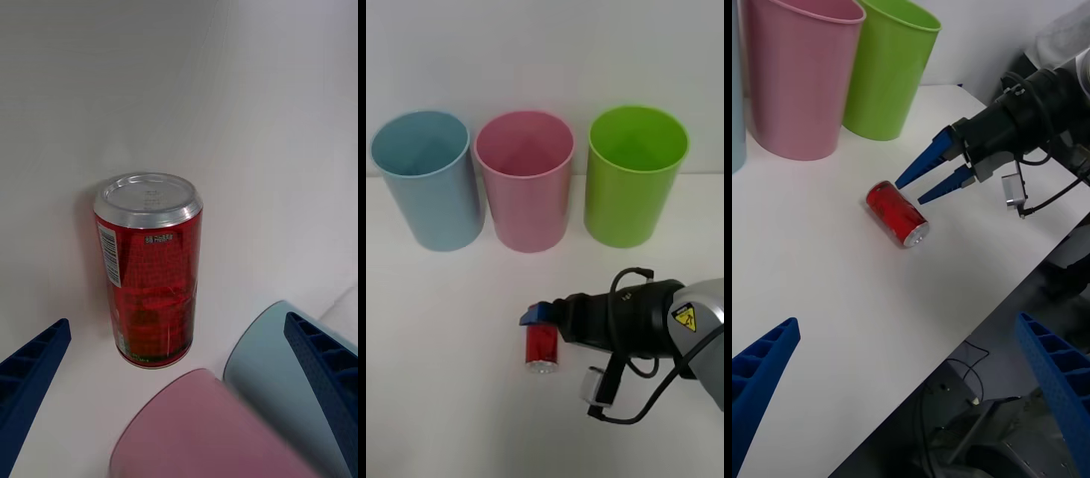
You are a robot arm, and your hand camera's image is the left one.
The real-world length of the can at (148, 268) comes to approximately 11 centimetres.
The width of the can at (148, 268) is 5 centimetres.
